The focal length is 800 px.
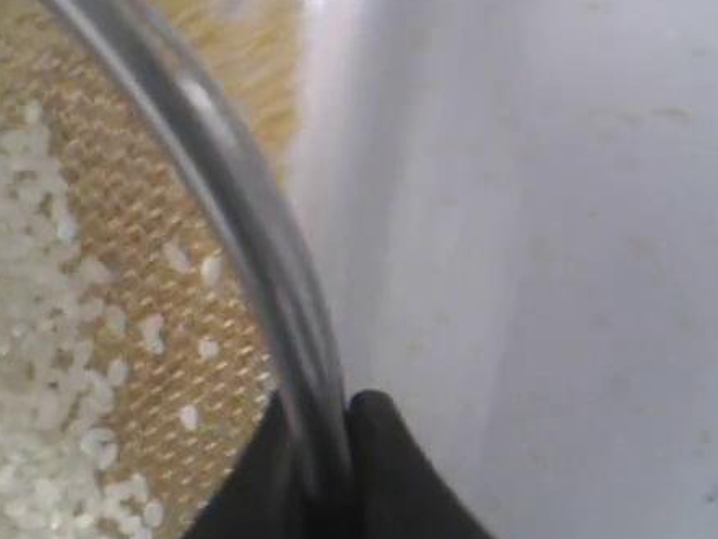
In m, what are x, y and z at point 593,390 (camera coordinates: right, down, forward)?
(0.051, 0.026, 0.176)

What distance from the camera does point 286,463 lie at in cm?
9.8

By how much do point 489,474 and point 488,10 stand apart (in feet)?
0.33

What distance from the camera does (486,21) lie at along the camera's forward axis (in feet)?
0.55

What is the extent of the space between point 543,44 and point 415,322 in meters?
0.06

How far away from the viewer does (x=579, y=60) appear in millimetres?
165

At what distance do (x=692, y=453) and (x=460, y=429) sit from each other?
0.05m

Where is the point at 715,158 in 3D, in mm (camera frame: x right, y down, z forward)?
(71, -22, 164)

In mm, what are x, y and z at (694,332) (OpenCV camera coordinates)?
(69, 13, 170)

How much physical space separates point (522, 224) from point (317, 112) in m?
0.05

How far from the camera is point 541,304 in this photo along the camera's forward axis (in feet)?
0.57

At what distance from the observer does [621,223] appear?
0.17 m

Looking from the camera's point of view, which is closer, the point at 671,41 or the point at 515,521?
the point at 671,41

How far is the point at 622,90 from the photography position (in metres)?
0.16

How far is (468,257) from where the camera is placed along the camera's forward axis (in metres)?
0.18

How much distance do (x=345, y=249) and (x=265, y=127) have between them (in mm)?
32

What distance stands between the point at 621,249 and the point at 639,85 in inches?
1.30

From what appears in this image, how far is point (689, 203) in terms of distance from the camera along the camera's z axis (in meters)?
0.17

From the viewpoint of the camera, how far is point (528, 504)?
0.599 ft
